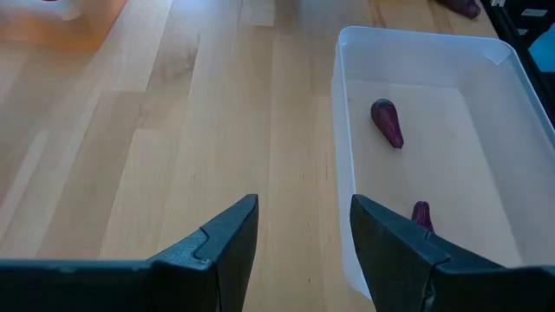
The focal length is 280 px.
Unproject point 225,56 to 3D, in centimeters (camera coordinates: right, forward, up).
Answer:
(-6.7, 34.4, 12.6)

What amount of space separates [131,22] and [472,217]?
0.456 meters

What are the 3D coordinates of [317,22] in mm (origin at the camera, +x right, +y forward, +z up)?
(52, 385, 188)

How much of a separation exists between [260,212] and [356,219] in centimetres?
17.2

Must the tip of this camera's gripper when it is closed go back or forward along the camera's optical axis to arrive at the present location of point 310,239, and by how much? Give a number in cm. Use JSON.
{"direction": "forward", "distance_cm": 14.3}

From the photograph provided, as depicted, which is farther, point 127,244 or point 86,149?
point 86,149

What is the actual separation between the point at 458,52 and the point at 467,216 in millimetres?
182

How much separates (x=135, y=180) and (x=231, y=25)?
236mm

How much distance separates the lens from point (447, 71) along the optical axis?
0.335 metres

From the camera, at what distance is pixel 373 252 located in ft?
0.277

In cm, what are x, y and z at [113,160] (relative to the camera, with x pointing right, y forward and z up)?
(-16.3, 27.2, -0.2)

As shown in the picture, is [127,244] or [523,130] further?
[523,130]

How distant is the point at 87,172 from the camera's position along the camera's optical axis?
0.264 metres

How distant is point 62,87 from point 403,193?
1.249ft

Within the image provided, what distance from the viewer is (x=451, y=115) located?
0.328m

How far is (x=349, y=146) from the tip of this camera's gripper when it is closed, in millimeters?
129

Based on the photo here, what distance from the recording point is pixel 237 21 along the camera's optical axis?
375 millimetres

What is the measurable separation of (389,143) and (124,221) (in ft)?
0.886

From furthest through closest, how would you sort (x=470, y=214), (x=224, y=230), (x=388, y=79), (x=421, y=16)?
(x=421, y=16) → (x=388, y=79) → (x=470, y=214) → (x=224, y=230)

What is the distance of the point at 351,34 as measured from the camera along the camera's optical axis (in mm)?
290

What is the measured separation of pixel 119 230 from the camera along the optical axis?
0.243m

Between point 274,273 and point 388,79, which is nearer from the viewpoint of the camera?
point 274,273

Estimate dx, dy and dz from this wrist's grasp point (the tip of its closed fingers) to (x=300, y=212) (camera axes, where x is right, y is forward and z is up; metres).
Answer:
(0.009, 0.153, -0.031)

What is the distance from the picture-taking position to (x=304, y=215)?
262mm

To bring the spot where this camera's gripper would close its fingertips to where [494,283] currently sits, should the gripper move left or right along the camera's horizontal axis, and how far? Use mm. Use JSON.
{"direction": "right", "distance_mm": 23}

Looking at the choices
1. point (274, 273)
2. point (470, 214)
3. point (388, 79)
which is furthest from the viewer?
point (388, 79)

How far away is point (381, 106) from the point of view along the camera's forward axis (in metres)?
0.307
